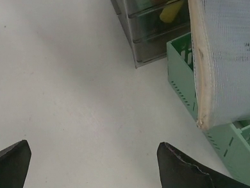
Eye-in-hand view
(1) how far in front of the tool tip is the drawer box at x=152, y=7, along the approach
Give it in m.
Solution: 0.280 metres
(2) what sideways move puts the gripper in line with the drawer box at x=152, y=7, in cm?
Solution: 7.5 centimetres right
